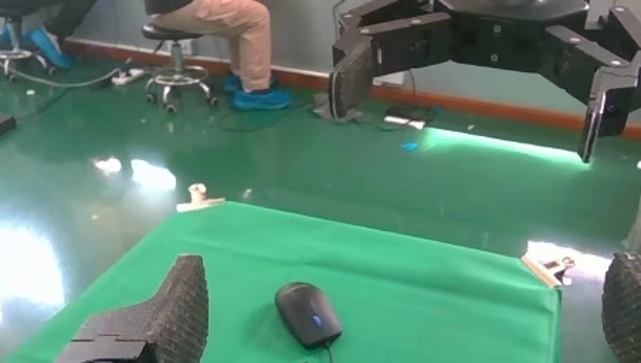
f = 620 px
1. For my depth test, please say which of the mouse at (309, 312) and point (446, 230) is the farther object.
point (446, 230)
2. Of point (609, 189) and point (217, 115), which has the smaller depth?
point (609, 189)
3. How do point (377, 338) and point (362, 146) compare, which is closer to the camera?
point (377, 338)
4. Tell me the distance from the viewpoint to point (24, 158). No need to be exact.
2.8 m
